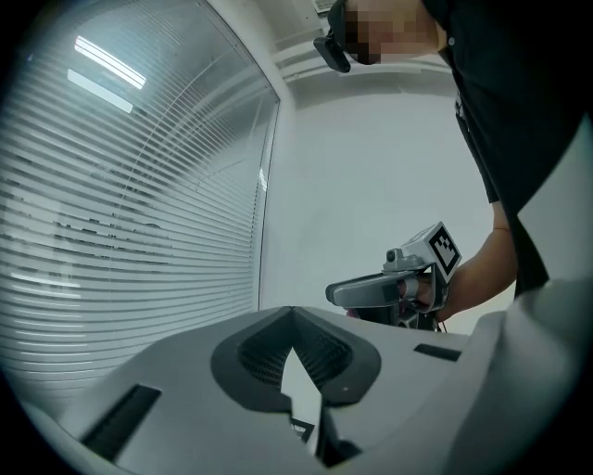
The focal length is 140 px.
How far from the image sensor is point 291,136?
0.961 m

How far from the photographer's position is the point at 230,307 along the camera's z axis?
507 mm

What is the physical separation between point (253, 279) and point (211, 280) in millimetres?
242

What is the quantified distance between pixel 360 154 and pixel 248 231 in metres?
0.816

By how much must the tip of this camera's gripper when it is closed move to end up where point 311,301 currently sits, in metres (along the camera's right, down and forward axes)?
(0.069, 0.255, 0.529)

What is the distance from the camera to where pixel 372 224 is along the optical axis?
2.120 feet

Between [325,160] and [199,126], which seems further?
[325,160]

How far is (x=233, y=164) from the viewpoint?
1.793 feet

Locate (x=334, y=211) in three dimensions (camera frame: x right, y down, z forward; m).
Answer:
(0.200, -0.138, 0.708)

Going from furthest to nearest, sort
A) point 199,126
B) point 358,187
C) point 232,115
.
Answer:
1. point 358,187
2. point 232,115
3. point 199,126

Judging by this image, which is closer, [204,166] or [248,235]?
[204,166]

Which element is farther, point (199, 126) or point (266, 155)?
point (266, 155)

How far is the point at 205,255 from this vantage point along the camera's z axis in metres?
0.429

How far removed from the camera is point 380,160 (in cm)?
72.0

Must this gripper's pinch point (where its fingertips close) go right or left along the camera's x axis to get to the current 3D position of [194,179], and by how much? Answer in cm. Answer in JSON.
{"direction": "left", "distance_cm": 33.9}

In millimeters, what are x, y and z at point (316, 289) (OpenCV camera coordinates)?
(99, 253, 646)

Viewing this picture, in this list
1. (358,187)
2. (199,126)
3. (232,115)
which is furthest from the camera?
(358,187)

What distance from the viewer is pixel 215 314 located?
434 mm

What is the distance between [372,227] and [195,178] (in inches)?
30.44

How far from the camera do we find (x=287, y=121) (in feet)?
3.109

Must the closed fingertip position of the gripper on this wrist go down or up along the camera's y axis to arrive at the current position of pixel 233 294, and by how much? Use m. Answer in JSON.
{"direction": "down", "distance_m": 0.186}

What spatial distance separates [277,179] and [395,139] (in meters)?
0.861

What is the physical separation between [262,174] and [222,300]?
0.666 meters

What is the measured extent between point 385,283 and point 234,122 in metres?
0.794

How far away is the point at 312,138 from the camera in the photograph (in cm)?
90.3

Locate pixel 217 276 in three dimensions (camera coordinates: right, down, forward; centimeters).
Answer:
(-29.1, 14.3, 46.9)

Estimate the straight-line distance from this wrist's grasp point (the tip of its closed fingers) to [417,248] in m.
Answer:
0.163
